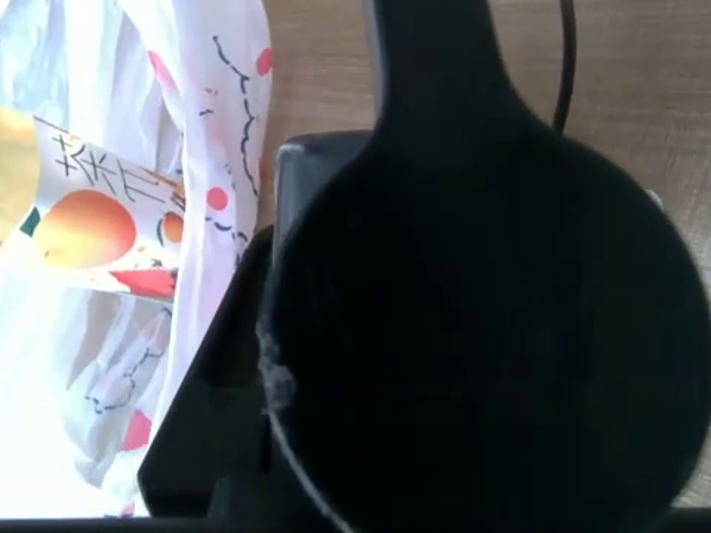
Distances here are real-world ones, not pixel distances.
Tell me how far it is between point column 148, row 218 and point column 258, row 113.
They're about 94 mm apart.
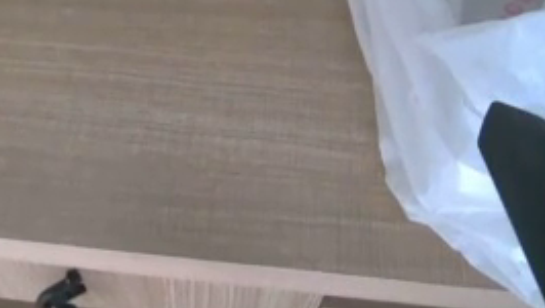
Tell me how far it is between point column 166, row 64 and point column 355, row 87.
They're about 105 mm apart.
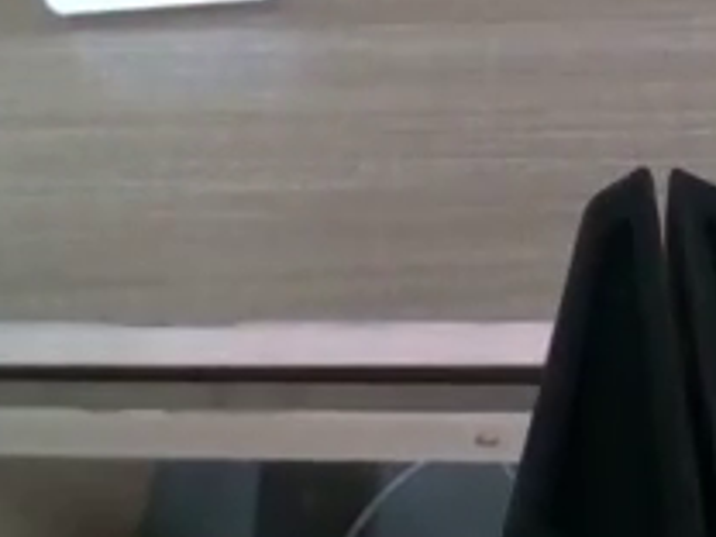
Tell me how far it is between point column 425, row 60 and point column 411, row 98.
They're about 20 mm apart.
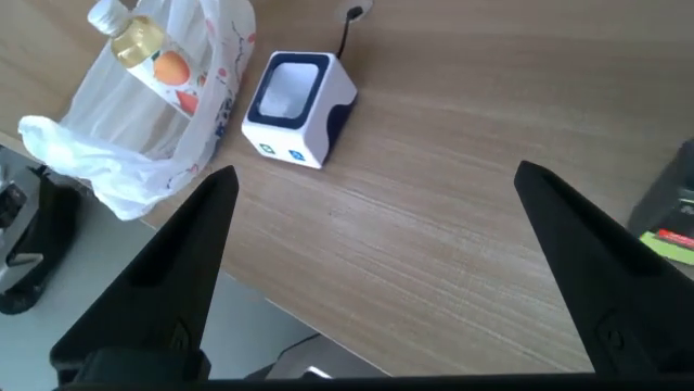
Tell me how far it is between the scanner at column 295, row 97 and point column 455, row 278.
They're about 238 mm apart.
